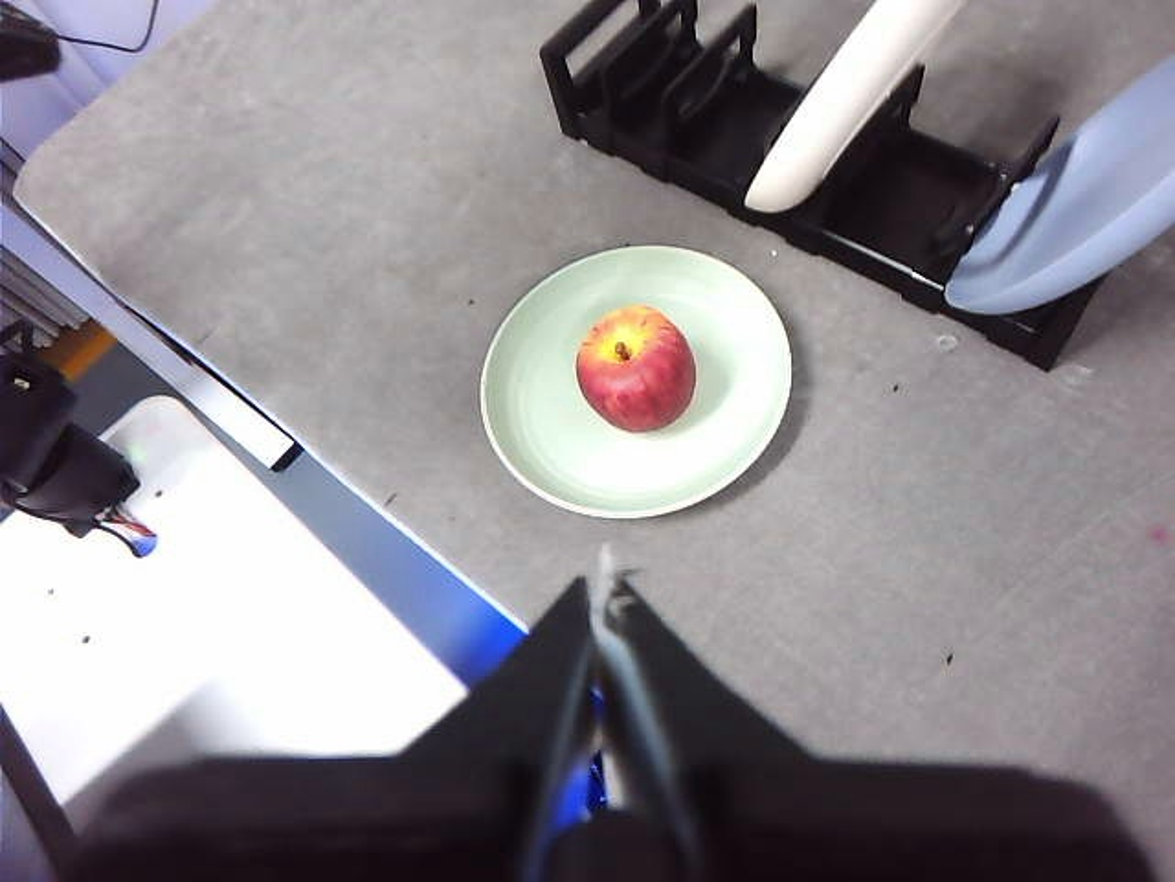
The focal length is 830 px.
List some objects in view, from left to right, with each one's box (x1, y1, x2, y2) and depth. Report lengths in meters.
light green plate: [481, 246, 791, 518]; 0.542 m
black dish rack: [542, 0, 1102, 369]; 0.566 m
red apple: [576, 305, 696, 432]; 0.475 m
light blue plate: [946, 57, 1175, 314]; 0.420 m

